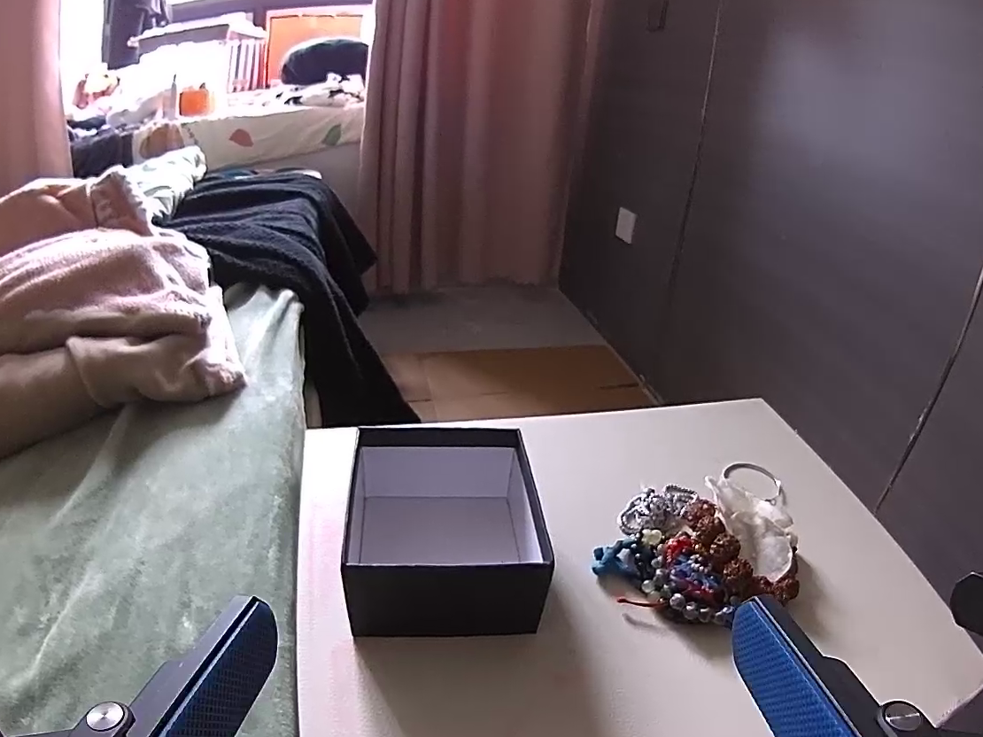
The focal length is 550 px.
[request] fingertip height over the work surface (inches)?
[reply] The tool tip's height over the work surface is 5.8 inches.
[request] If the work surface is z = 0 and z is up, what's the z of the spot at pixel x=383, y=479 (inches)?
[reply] The spot at pixel x=383, y=479 is 0.8 inches above the work surface.
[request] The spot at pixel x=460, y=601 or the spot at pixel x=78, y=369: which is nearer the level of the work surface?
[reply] Of the spot at pixel x=460, y=601 and the spot at pixel x=78, y=369, the spot at pixel x=460, y=601 is lower.
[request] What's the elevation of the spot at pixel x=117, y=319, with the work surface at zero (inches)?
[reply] The spot at pixel x=117, y=319 is 3.1 inches above the work surface.
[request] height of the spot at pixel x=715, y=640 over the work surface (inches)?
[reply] The spot at pixel x=715, y=640 is 0.0 inches above the work surface.
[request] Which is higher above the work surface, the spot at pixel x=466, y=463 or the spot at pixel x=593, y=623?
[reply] Of the spot at pixel x=466, y=463 and the spot at pixel x=593, y=623, the spot at pixel x=466, y=463 is higher.
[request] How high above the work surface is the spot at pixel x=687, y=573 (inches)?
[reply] The spot at pixel x=687, y=573 is 0.6 inches above the work surface.
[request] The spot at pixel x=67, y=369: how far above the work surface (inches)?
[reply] Relative to the work surface, the height of the spot at pixel x=67, y=369 is 2.5 inches.
